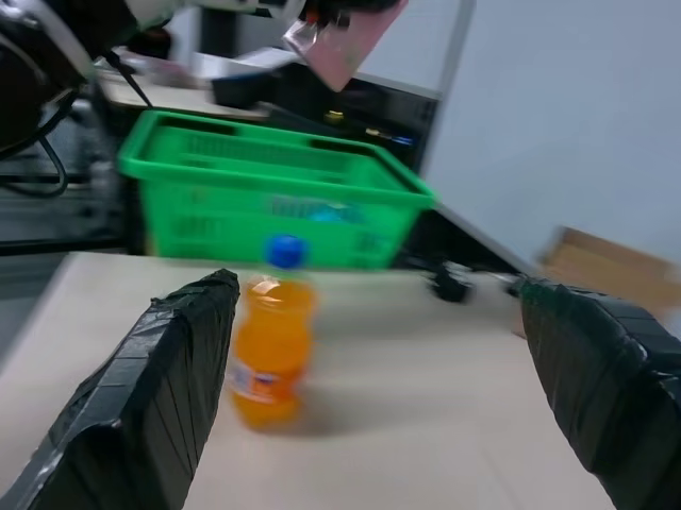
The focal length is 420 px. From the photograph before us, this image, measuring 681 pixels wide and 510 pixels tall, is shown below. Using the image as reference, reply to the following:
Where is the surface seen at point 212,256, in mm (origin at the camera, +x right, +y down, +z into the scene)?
(-159, 1, 540)

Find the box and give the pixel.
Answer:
[346, 38]

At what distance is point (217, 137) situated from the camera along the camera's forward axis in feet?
2.20

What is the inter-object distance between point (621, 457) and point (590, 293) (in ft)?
0.09

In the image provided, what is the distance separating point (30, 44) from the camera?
0.816 ft

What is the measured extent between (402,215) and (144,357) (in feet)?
1.71

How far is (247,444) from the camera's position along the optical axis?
0.31 metres

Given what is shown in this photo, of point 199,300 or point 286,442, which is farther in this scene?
point 286,442

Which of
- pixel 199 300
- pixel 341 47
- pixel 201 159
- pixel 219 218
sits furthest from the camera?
pixel 201 159

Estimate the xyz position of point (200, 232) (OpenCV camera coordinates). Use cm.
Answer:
(-16.9, -3.0, 52.1)

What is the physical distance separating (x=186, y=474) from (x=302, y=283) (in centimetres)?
22.5

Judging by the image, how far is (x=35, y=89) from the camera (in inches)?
10.32

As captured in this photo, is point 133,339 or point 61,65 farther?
point 61,65

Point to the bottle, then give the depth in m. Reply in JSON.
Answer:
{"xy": [271, 345], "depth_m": 0.286}

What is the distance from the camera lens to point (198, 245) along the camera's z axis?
53.0 centimetres

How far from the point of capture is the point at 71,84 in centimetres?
27.3

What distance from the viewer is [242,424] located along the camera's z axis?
1.047ft

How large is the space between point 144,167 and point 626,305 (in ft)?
1.57

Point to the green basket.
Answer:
[267,160]

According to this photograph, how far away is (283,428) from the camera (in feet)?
1.06
